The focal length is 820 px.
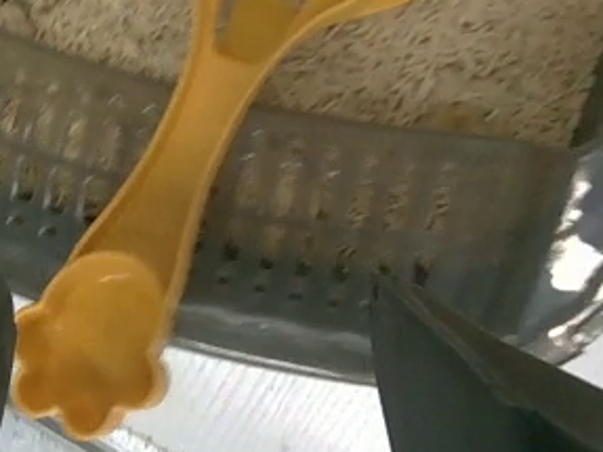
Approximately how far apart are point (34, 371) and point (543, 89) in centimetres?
18.4

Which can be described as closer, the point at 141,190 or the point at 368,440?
the point at 141,190

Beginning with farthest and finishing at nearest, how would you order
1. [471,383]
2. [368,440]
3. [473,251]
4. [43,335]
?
[368,440] → [473,251] → [43,335] → [471,383]

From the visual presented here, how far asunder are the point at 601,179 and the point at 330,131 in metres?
0.067

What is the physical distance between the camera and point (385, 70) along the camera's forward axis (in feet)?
0.877

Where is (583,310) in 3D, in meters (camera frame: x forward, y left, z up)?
(0.209, -0.068, -0.020)

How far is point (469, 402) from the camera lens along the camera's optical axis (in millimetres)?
103

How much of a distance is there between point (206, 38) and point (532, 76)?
0.379 feet

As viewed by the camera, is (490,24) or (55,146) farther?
(490,24)

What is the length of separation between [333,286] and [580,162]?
6.8 cm

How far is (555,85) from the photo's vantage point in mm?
275

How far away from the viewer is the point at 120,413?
18.8 cm

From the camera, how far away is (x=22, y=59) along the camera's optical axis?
22.1 centimetres

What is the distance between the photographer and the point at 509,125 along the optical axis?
277 mm

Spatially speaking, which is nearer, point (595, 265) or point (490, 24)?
point (595, 265)

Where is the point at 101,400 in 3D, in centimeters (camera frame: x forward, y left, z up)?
(18.9, 4.7, -4.1)

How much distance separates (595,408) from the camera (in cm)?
9.2

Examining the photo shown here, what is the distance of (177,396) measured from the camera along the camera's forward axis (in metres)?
0.310

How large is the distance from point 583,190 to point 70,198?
0.132 m

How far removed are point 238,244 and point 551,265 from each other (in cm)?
7.9

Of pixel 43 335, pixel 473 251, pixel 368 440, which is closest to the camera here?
pixel 43 335

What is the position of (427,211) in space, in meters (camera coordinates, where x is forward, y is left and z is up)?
(0.218, -0.032, 0.004)

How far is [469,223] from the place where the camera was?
0.216 meters
